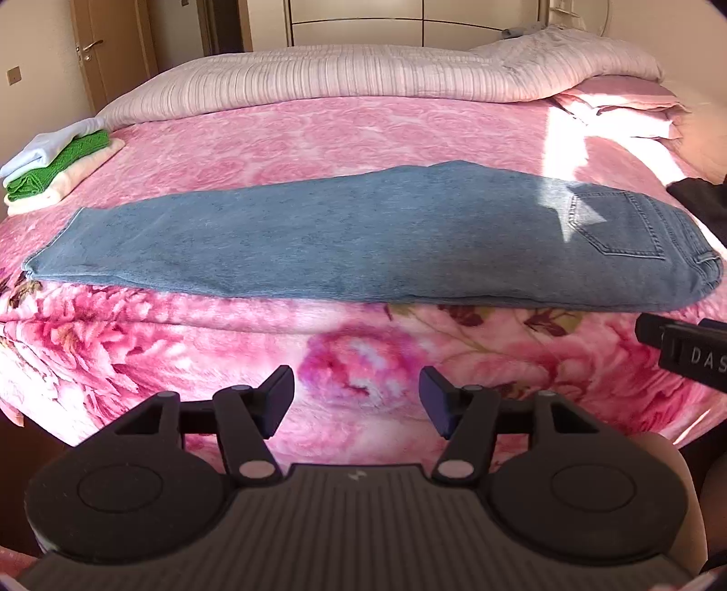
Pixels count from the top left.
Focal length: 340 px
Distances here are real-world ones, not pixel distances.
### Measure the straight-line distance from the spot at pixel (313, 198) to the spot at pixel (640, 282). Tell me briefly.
357 mm or so.

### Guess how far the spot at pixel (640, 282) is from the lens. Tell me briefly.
248 mm.

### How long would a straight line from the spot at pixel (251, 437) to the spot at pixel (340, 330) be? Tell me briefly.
I get 179 mm.

